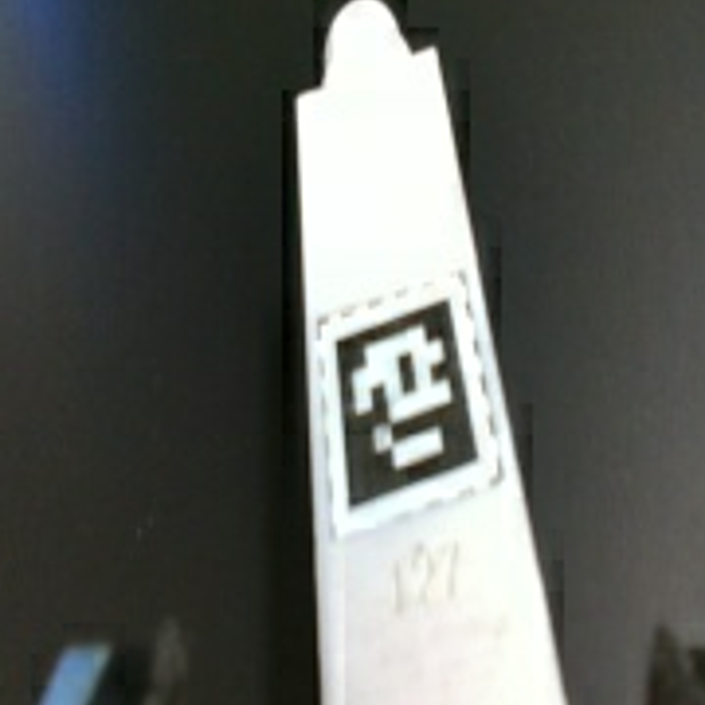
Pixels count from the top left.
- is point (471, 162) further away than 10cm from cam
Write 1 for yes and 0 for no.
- 1
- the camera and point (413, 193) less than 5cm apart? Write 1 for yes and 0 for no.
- 0
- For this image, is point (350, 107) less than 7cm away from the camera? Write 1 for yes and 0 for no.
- 0
